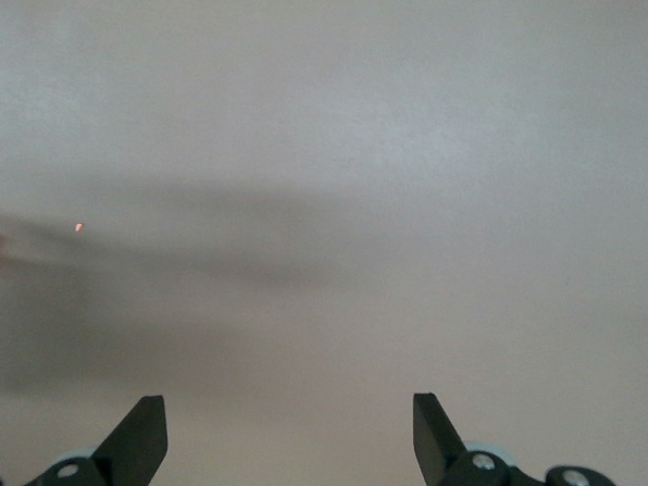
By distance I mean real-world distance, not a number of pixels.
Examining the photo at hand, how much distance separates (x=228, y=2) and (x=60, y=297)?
17.59 inches

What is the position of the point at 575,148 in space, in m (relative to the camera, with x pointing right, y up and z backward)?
(0.308, 0.115, -0.516)

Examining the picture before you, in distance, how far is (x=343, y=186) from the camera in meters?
0.533

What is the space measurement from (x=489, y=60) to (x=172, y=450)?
0.682m

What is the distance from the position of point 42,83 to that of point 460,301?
0.602m

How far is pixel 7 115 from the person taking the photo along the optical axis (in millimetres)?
529

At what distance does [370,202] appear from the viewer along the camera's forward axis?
53.6 cm

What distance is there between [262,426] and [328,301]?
0.213 m

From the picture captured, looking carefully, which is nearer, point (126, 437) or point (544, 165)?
point (126, 437)

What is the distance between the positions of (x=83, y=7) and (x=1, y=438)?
622 millimetres

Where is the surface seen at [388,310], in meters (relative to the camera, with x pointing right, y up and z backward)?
(0.086, -0.090, -0.562)

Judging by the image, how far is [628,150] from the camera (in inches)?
20.25

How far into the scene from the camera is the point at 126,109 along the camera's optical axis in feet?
1.717

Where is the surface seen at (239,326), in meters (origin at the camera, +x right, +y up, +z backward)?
(-0.115, -0.115, -0.573)

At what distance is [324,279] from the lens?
0.557 m

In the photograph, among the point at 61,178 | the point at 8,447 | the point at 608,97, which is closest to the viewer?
the point at 608,97

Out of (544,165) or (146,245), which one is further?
(146,245)

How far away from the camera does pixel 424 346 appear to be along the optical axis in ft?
1.870

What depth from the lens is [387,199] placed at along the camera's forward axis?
53.5 centimetres

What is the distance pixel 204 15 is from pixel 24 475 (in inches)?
28.18

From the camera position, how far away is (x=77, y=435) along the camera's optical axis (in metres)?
0.613

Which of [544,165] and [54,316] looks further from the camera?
[54,316]

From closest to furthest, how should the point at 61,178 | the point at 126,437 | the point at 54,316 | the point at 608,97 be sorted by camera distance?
the point at 126,437 → the point at 608,97 → the point at 61,178 → the point at 54,316
